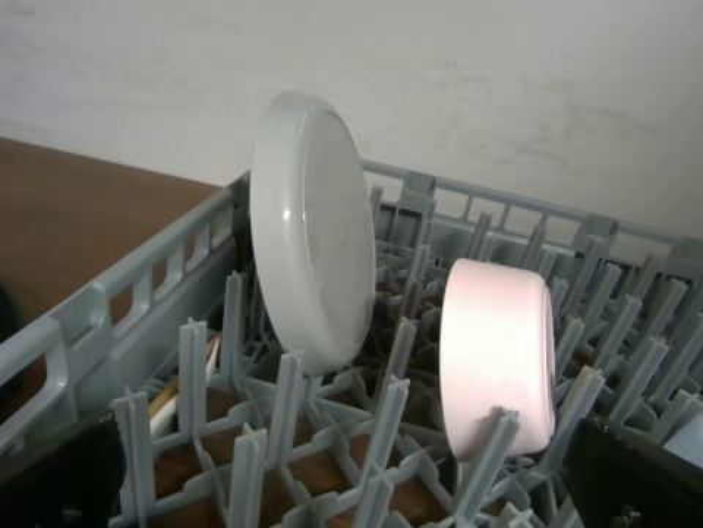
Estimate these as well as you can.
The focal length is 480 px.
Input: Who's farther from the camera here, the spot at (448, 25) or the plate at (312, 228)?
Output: the spot at (448, 25)
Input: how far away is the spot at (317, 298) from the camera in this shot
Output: 24.9 cm
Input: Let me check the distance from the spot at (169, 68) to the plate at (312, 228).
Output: 45.4 cm
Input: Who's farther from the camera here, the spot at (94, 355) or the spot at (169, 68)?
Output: the spot at (169, 68)
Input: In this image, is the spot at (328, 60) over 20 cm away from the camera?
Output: yes
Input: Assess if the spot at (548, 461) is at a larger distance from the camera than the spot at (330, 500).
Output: yes
